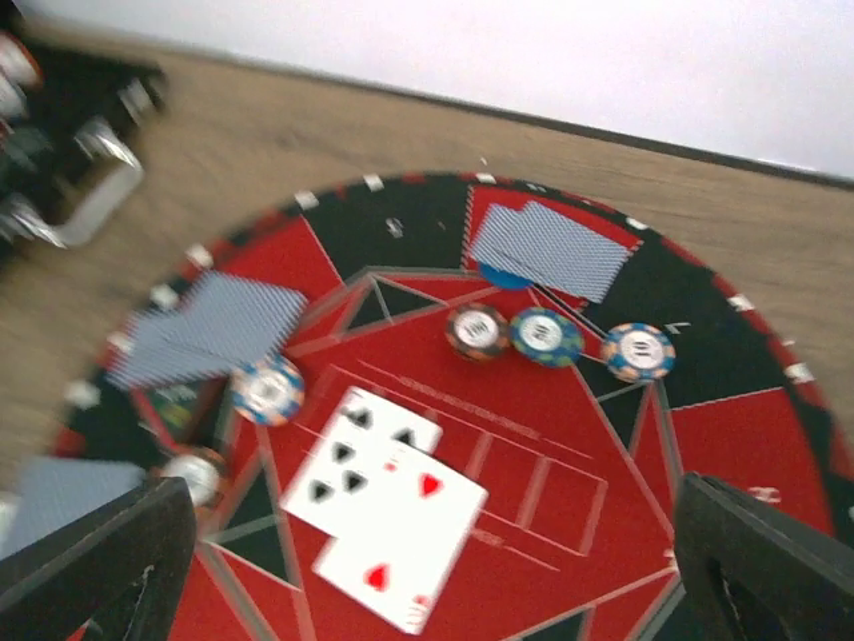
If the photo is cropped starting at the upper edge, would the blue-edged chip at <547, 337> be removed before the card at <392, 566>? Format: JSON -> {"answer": "yes"}
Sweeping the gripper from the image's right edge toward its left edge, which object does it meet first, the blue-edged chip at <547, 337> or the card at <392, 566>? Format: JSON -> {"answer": "the blue-edged chip"}
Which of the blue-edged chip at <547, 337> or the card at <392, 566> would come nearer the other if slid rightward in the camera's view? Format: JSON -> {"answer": "the card"}
